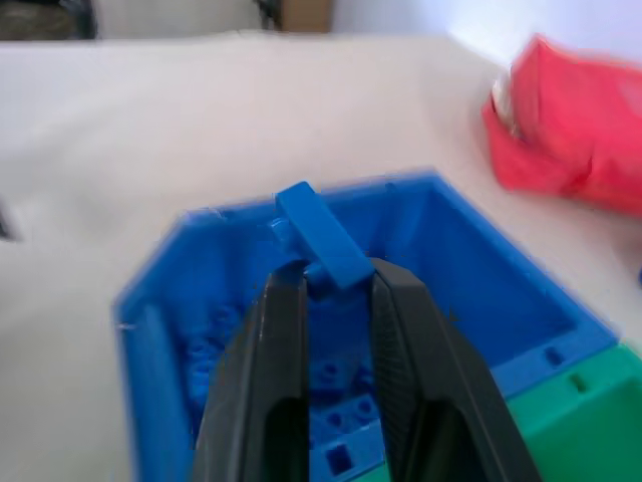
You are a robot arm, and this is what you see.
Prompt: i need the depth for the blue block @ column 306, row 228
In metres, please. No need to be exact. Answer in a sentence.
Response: The blue block @ column 306, row 228 has a depth from the camera of 0.10 m.

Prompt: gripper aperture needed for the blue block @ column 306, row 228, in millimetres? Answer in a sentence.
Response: The blue block @ column 306, row 228 is roughly 13 mm across.

